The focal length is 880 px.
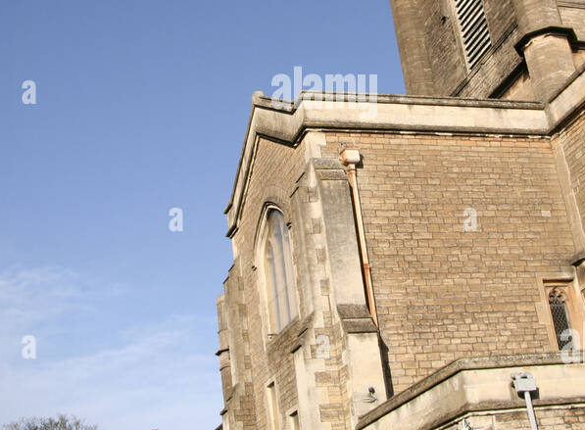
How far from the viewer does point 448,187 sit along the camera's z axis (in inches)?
735

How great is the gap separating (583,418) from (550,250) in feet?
21.3

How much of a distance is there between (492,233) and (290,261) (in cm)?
447

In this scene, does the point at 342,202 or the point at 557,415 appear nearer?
the point at 557,415

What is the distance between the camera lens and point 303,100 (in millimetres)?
18473

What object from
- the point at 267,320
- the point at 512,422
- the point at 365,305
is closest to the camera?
the point at 512,422

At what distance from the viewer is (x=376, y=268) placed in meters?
17.4

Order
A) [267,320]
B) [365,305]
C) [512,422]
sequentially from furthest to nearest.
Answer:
[267,320] > [365,305] > [512,422]

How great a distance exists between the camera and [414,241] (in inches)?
706

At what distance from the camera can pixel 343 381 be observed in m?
16.6

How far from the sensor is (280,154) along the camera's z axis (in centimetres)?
1992

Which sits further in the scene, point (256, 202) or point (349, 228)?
point (256, 202)

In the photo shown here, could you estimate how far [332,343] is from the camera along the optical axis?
1686cm

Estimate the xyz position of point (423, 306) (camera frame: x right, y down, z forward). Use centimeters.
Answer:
(259, 178, 1742)

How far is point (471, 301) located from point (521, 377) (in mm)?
5121

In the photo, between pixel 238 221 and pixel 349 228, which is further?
pixel 238 221

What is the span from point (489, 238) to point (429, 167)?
6.36ft

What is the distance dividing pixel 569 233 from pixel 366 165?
4.80 meters

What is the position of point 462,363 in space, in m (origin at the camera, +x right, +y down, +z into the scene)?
(2.45, 2.14, 12.85)

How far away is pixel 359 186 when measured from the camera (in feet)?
59.3

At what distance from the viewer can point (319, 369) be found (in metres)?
16.9

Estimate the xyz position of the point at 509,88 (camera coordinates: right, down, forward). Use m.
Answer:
(5.93, -3.45, 23.68)

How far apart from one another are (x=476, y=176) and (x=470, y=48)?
863 cm
